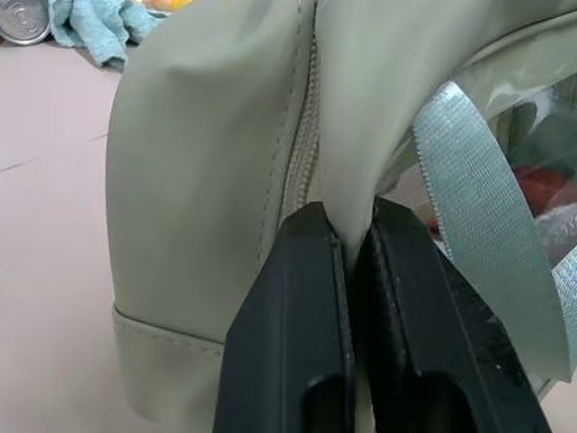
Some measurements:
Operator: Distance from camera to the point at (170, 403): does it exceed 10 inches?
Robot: no
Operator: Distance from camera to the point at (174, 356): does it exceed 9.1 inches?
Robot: no
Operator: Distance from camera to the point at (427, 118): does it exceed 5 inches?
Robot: no
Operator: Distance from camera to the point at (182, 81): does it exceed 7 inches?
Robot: no
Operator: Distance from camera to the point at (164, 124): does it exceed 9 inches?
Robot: no
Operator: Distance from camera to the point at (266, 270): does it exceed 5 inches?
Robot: no
